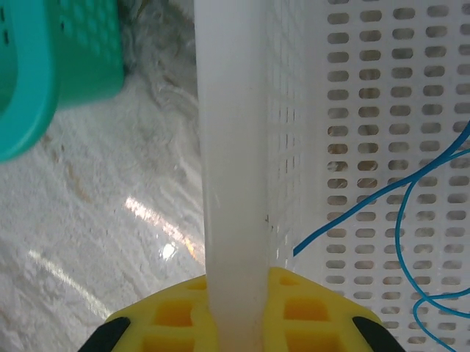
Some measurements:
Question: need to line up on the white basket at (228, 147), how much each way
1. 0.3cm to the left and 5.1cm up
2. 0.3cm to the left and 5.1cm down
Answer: 1

